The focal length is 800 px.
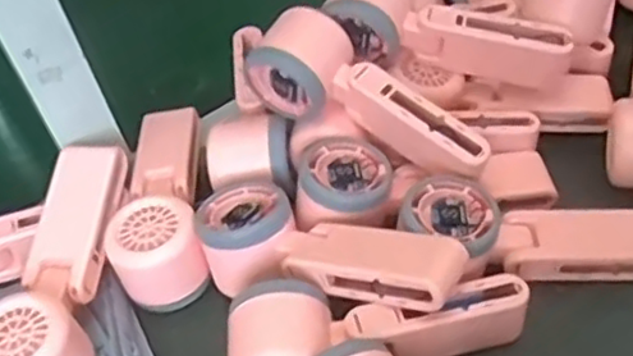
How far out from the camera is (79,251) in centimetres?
49.1

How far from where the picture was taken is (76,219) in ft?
1.641

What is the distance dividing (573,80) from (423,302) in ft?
0.786

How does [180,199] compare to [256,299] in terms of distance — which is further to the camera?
[180,199]

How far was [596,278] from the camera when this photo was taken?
18.78 inches

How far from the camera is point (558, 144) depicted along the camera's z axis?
562 millimetres

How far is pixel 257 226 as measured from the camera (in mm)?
479

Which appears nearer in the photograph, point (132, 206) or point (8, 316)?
point (8, 316)

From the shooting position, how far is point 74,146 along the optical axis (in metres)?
0.528

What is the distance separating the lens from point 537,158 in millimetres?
533

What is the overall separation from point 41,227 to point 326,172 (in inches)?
7.00

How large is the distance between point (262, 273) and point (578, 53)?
0.936 feet

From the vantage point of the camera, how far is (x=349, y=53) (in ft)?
1.718

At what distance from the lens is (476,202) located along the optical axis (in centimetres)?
47.6

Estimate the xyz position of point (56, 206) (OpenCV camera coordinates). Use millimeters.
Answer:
(-161, 18, 505)

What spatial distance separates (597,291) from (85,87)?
34.2 cm

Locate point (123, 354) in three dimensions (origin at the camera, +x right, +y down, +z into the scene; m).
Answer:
(-0.114, 0.104, 0.480)

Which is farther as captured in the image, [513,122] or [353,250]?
[513,122]

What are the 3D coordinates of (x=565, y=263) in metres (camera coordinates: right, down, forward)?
(0.147, 0.050, 0.469)

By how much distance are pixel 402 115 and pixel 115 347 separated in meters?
0.222

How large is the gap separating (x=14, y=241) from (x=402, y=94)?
0.873ft
